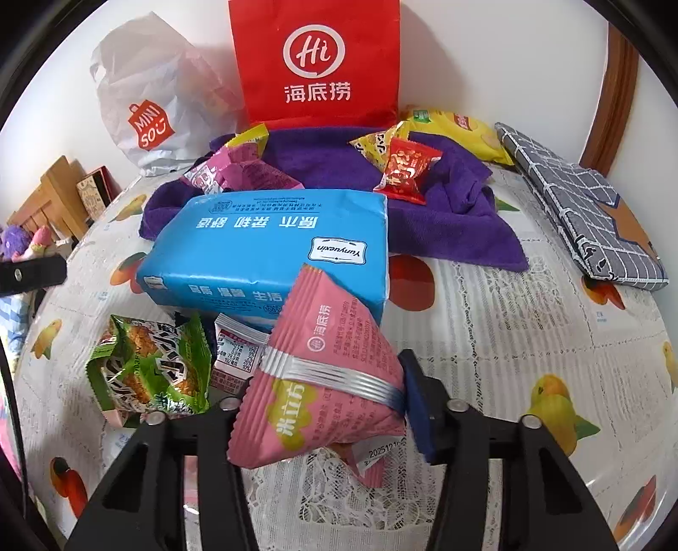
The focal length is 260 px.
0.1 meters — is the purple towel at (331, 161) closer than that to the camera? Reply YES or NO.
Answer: NO.
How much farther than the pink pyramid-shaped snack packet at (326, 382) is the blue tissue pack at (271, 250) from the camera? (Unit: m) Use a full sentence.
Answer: Compared with the pink pyramid-shaped snack packet at (326, 382), the blue tissue pack at (271, 250) is farther from the lens by 0.05 meters.
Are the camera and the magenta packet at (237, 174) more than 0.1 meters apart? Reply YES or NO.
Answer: YES.
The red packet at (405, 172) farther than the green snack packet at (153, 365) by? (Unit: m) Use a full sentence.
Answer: Along the optical axis, the red packet at (405, 172) is offset behind the green snack packet at (153, 365) by 0.14 meters.
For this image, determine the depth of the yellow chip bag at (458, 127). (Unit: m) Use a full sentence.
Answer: Relative to the camera, the yellow chip bag at (458, 127) sits at a depth of 0.32 meters.
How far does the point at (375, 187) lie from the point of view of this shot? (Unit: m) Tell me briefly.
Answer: The depth at the point at (375, 187) is 0.25 meters.
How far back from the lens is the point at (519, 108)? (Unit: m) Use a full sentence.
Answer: The camera's distance to the point at (519, 108) comes out to 0.32 meters.
